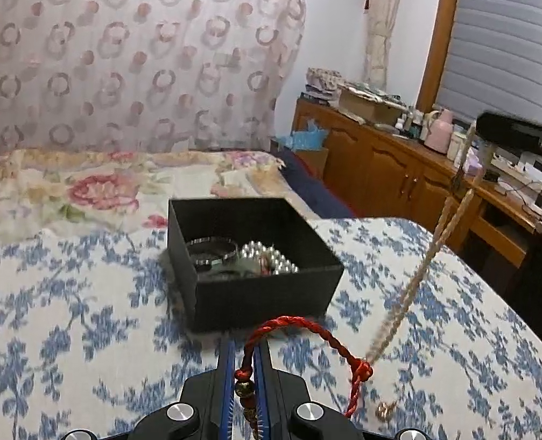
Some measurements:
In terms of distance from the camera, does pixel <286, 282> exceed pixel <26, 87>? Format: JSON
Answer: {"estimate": false}
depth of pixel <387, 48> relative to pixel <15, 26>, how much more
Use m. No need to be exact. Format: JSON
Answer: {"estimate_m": 0.8}
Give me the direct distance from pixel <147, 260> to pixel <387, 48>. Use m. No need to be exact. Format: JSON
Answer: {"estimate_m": 2.3}
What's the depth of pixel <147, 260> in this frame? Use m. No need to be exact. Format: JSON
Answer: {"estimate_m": 0.3}
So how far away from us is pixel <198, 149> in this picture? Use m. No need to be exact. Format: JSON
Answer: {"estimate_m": 2.2}
